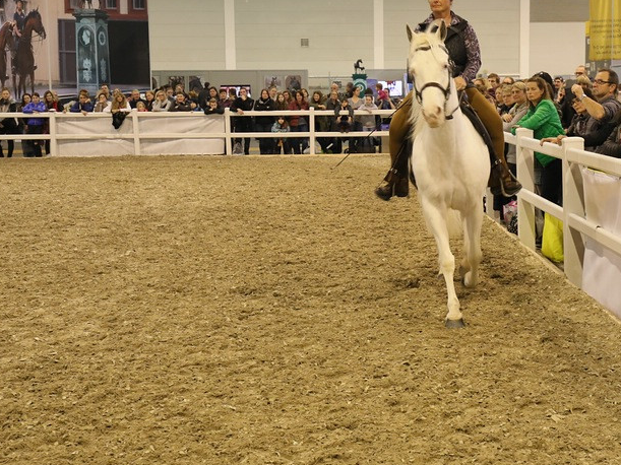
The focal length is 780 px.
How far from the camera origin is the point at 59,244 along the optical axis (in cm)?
887

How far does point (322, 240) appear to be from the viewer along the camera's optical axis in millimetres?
8905

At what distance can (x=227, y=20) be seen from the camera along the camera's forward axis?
27240 mm

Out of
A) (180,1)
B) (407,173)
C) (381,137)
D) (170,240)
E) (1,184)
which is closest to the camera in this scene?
(407,173)

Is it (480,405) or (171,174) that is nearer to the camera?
(480,405)

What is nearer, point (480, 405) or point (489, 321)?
point (480, 405)

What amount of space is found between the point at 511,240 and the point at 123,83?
19887 millimetres

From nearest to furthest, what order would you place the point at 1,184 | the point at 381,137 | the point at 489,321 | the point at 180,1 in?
the point at 489,321 < the point at 1,184 < the point at 381,137 < the point at 180,1

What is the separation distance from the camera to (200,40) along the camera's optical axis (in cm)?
2749

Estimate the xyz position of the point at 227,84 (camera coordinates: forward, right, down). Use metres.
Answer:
(26.68, -2.80, -5.03)

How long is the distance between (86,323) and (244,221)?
4.45 meters

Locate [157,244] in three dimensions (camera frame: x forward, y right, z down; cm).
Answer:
(877, -166, 12)

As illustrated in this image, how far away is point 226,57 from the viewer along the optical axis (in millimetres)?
27544

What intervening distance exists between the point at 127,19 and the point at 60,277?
65.2ft

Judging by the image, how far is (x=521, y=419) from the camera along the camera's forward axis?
12.6ft

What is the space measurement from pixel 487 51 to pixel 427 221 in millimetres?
22551

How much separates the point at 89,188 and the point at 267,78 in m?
14.1

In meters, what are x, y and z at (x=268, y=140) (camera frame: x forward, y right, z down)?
(20.33, -1.06, -2.39)

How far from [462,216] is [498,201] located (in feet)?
12.5

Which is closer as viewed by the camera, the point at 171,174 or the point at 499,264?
the point at 499,264

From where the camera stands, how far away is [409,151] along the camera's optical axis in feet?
21.7

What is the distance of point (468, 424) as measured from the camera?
3827mm

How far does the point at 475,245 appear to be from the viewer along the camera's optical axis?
6.27m
